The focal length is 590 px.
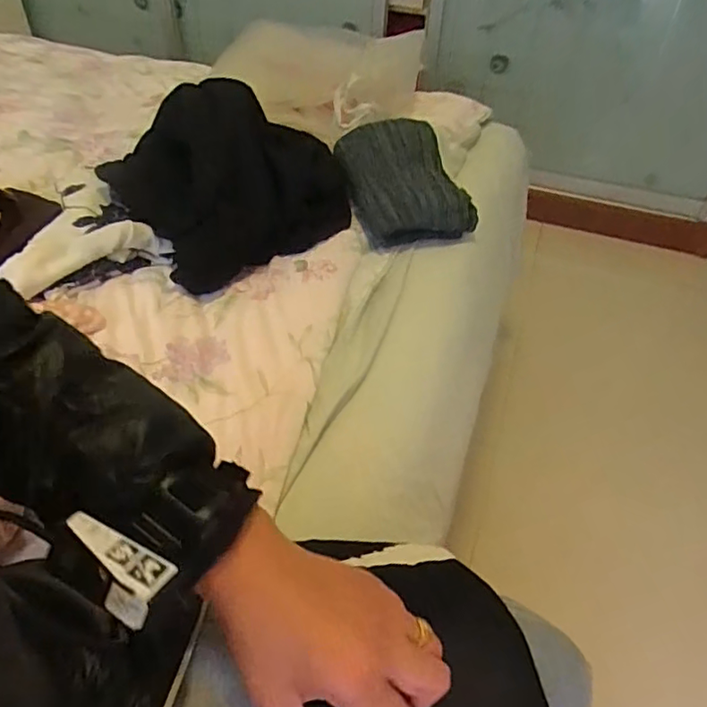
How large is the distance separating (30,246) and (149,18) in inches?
69.80

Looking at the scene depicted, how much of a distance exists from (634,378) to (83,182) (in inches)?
75.02

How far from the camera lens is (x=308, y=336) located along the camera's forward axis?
2.181ft

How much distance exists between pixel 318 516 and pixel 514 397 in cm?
184.6

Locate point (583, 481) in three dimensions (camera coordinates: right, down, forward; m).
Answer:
(0.849, 0.475, 2.174)

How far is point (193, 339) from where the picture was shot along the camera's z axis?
64.9 cm

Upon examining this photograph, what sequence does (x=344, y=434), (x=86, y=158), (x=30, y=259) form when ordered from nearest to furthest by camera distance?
(x=344, y=434) → (x=30, y=259) → (x=86, y=158)

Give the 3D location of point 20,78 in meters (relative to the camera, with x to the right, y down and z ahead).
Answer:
(-0.661, -0.546, 1.164)

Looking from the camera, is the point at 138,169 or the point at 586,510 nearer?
the point at 138,169

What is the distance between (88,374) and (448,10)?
1.84 m

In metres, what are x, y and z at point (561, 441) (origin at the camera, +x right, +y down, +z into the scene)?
(0.785, 0.332, 2.217)

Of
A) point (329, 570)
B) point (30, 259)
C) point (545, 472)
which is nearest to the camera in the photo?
point (329, 570)

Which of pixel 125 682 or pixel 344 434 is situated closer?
pixel 125 682

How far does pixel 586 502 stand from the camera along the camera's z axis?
218.9 centimetres

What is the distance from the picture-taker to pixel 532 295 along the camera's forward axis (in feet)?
6.98

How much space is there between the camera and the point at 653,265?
1950 mm

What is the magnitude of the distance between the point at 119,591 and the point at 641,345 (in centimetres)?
211.1

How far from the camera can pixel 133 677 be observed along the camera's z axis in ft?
0.98

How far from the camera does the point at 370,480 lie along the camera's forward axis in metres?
0.57

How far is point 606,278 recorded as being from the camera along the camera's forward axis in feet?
6.64

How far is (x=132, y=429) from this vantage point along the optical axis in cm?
32.8

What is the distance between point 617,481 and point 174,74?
1.91 meters
